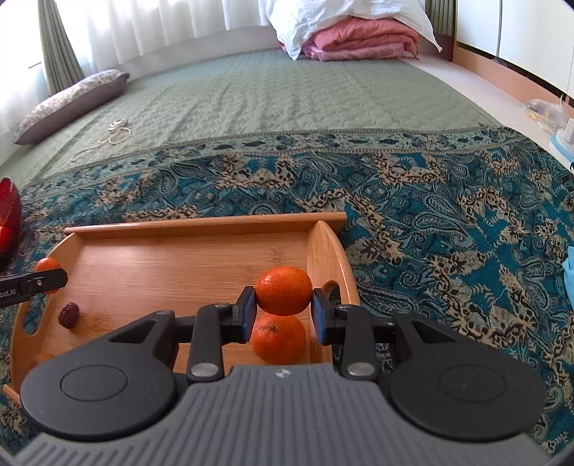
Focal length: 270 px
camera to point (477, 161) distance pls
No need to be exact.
Looks like 36cm.
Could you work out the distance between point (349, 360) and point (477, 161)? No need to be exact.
Estimated: 46cm.
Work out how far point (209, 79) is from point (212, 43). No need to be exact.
Around 56cm, point to point.
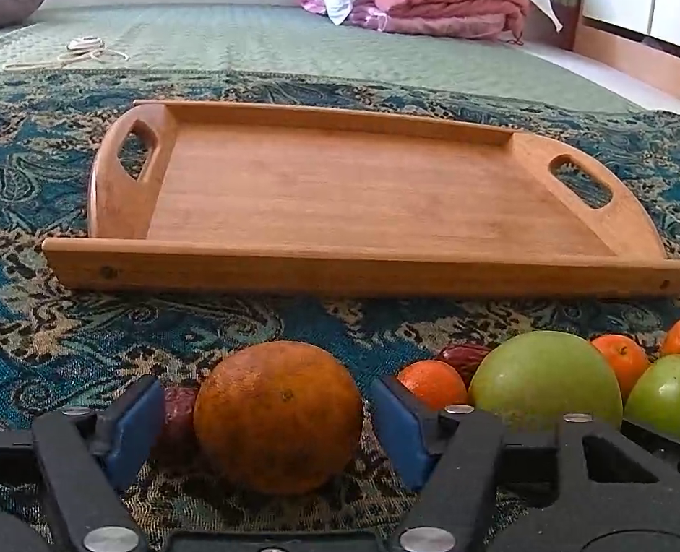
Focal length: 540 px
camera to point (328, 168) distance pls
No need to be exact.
Looks like 39cm.
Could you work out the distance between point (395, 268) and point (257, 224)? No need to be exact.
Estimated: 9cm.
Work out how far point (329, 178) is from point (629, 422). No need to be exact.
Around 26cm, point to point.
